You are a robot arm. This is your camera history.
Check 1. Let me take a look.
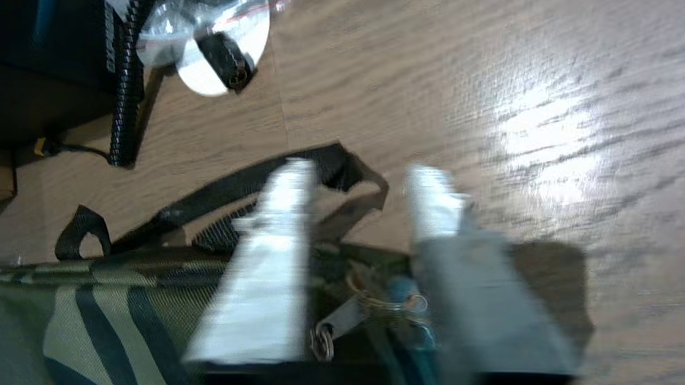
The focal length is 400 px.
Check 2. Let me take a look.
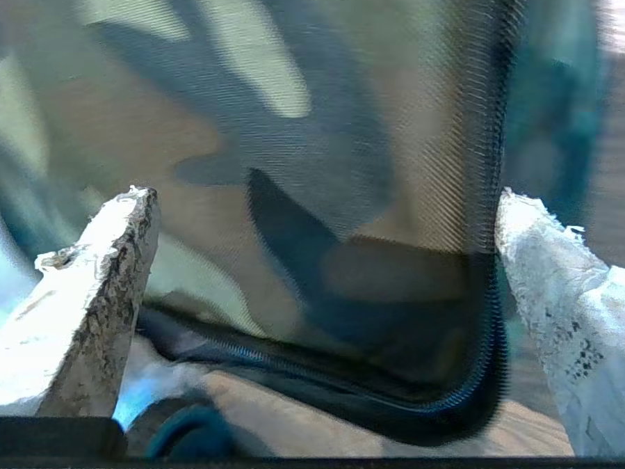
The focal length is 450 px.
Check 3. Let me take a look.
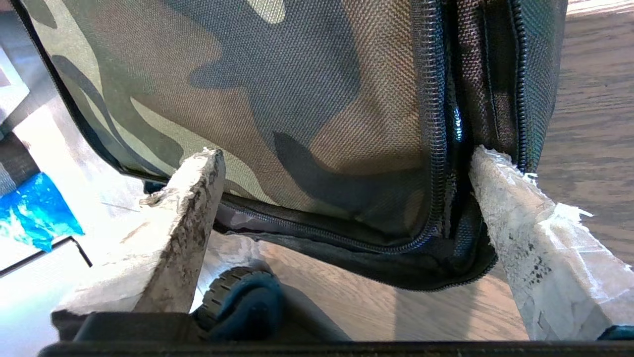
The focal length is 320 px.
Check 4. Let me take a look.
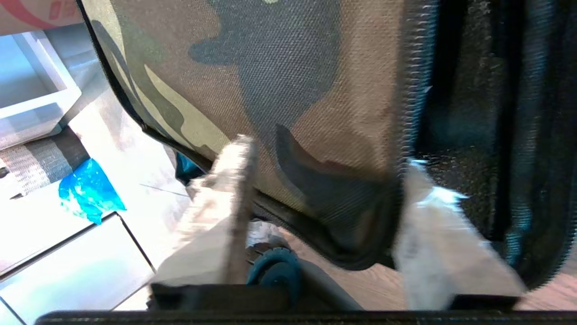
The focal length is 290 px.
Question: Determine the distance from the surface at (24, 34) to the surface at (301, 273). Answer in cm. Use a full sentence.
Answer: The real-world distance between the surface at (24, 34) and the surface at (301, 273) is approximately 79.8 cm.

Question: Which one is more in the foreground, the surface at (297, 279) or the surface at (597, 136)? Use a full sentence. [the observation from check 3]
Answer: Of the surface at (297, 279) and the surface at (597, 136), the camera is closer to the surface at (597, 136).

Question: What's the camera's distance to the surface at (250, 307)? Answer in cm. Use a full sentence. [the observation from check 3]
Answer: The surface at (250, 307) sits 51.5 cm from the camera.

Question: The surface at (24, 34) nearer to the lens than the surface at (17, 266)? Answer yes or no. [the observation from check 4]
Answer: yes

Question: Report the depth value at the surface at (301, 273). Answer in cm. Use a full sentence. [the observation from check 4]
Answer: The surface at (301, 273) lies at roughly 57.1 cm from the camera.

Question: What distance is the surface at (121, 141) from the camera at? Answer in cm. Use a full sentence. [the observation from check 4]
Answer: The z-distance from the camera to the surface at (121, 141) is 105.5 cm.

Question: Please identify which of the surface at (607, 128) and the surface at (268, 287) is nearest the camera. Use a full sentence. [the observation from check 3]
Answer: Of the surface at (607, 128) and the surface at (268, 287), the lower depth value goes to the surface at (607, 128).

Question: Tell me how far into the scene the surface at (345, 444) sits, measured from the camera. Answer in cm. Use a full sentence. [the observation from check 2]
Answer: As far as I can tell, the surface at (345, 444) is 47.2 cm from the camera.

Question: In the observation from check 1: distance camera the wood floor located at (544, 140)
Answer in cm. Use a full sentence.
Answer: Along the camera's viewing axis, the wood floor located at (544, 140) is 25.6 cm out.

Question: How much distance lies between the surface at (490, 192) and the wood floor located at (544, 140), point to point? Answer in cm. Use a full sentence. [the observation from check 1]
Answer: The Euclidean distance from the surface at (490, 192) to the wood floor located at (544, 140) measures 4.6 cm.

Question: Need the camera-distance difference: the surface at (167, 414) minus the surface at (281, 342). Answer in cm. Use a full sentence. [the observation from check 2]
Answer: The surface at (167, 414) is more remote from the camera than the surface at (281, 342) by 32.7 cm.

